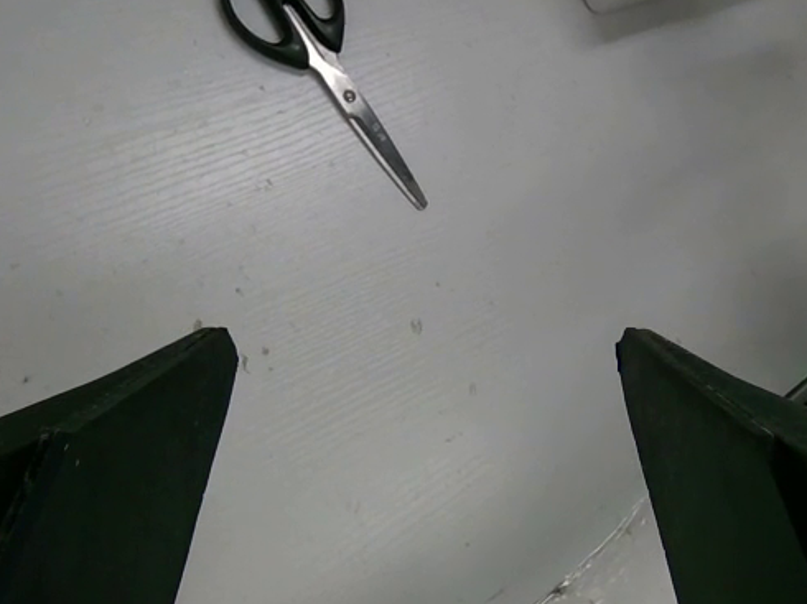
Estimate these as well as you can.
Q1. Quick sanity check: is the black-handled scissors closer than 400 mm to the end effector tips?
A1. Yes.

